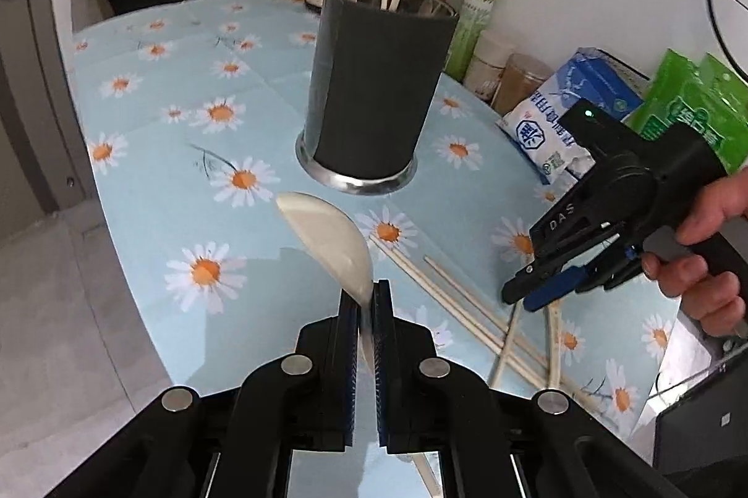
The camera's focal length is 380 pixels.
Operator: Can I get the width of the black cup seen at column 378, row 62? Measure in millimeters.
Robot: Approx. 100 millimeters
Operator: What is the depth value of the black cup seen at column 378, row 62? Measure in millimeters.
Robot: Approx. 260 millimeters
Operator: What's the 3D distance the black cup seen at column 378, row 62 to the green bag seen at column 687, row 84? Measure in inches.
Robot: Approx. 14.1 inches
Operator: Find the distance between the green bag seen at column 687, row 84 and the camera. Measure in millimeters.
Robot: Approx. 305 millimeters
